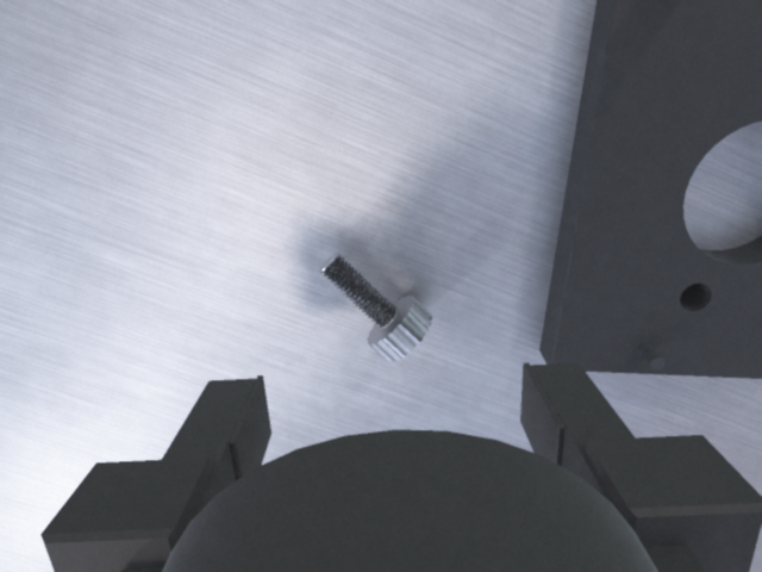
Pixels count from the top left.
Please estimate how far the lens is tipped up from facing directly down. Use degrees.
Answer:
~22°
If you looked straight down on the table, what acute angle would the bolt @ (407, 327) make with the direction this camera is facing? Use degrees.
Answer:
~49°
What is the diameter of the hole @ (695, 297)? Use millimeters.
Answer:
~11 millimeters
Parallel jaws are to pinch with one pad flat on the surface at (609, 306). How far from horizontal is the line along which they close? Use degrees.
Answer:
~90°
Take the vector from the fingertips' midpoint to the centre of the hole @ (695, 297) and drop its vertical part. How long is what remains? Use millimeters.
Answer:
~104 millimeters
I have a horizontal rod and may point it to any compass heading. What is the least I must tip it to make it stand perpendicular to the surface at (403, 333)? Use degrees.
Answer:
~73°
